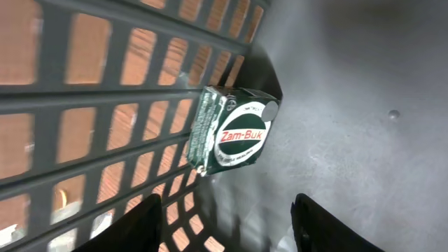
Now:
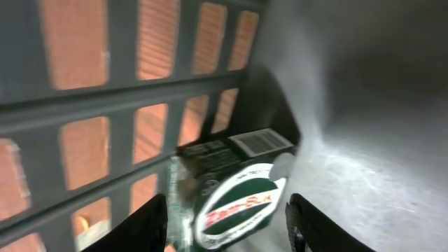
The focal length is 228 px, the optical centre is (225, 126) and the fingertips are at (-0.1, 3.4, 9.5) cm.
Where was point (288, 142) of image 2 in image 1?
[274, 97]
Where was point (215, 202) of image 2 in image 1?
[230, 122]
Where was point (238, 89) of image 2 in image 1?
[244, 58]
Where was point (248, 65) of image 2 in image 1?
[252, 43]
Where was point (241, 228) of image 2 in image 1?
[238, 158]
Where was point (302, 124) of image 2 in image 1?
[283, 88]
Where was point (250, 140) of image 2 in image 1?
[251, 91]
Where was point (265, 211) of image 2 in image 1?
[254, 148]
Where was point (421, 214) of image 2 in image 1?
[351, 142]
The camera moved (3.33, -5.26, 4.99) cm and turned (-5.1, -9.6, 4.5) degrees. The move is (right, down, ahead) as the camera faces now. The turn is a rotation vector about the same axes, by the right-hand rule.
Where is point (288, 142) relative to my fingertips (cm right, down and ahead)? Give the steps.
In image 1: (274, 97)
Lens distortion: small
Corrected for the turn = (274, 97) rotated by (5.1, 9.6, -4.5) degrees = (314, 68)
Disparity in y = 68 - 142 = -74 px
Pixels from centre = 68 - 126 = -58 px
Depth = (focal length * move down - pixels from centre * move ahead) / disparity = (228 * (-5.26) - (-58) * 4.99) / (-74) = (-1199.28 - (-289.42)) / (-74) = -909.86 / (-74) = 12.3 cm
Right of the camera = (x - centre x) * depth / focal length = (288 - 225) * 12.3 / 228 = 3.4 cm
Down from the camera = (y - centre y) * depth / focal length = (142 - 126) * 12.3 / 228 = 0.9 cm
Offset = (right, down, depth) - fingertips = (3.4, 0.9, 12.3) - (-0.1, 3.4, 9.5) = (3.5, -2.5, 2.8) cm
Is that point where the fingertips would close? no
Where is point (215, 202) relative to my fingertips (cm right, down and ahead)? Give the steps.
In image 1: (230, 122)
Lens distortion: small
Corrected for the turn = (230, 122) rotated by (5.1, 9.6, -4.5) degrees = (268, 99)
Disparity in y = 99 - 202 = -103 px
Pixels from centre = 99 - 126 = -27 px
Depth = (focal length * move down - pixels from centre * move ahead) / disparity = (228 * (-5.26) - (-27) * 4.99) / (-103) = (-1199.28 - (-134.73)) / (-103) = -1064.55 / (-103) = 10.3 cm
Right of the camera = (x - centre x) * depth / focal length = (215 - 225) * 10.3 / 228 = -0.5 cm
Down from the camera = (y - centre y) * depth / focal length = (202 - 126) * 10.3 / 228 = 3.4 cm
Offset = (right, down, depth) - fingertips = (-0.5, 3.4, 10.3) - (-0.1, 3.4, 9.5) = (-0.4, 0.0, 0.8) cm
Is that point where the fingertips would close? maybe
